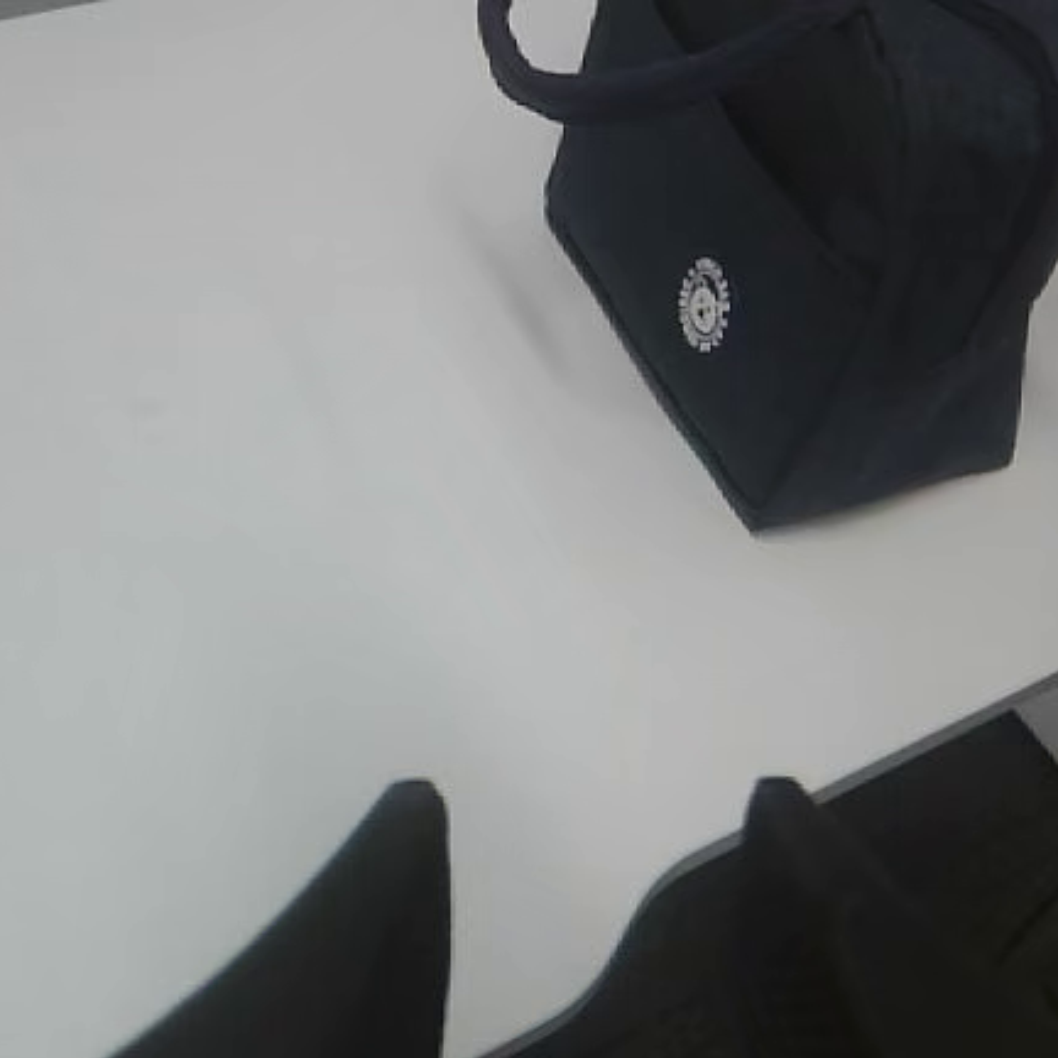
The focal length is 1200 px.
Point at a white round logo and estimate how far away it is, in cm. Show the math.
Pixel: (701, 307)
Opposite edges: (704, 258), (704, 351)
Size in pixels = 351 - 258 = 93 px
Real size ≈ 3.5 cm
Depth = focal length × real size / size in pixels = 1200 × 3.5 / 93 = 45.2 cm
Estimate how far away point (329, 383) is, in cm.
52.8
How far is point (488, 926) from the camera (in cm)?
39.3
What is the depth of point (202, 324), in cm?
54.6
